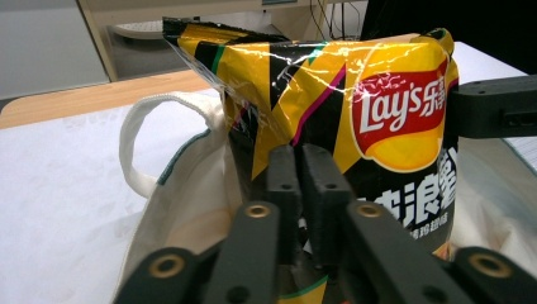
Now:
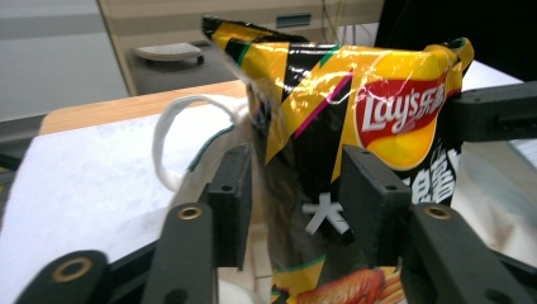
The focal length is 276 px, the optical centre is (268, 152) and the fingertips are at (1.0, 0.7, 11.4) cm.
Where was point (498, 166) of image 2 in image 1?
[492, 165]
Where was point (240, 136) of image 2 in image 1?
[217, 140]
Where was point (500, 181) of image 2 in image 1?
[496, 182]
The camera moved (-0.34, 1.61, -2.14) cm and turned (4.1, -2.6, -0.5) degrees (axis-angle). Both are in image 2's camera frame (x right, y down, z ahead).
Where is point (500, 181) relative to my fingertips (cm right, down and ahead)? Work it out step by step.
In image 1: (496, 182)
Lens distortion: small
Corrected for the turn = (496, 182) rotated by (-4.1, 2.6, 0.5) degrees = (520, 206)
Parallax in y = 206 - 181 = 25 px
Pixels from centre = 206 - 152 = 54 px
Depth = (focal length · move down - pixels from centre · move ahead) / parallax = (276 · 1.61 - 54 · (-2.14)) / 25 = (444.36 - (-115.56)) / 25 = 559.92 / 25 = 22.4 cm
Right of the camera ≈ 19.1 cm
Down from the camera ≈ 2.4 cm
From the fingertips = (right, down, depth) - fingertips = (19.1, 2.4, 22.4) - (1.0, 0.7, 11.4) = (18.1, 1.7, 11.0) cm
Would closing now pinch that exact spot? no
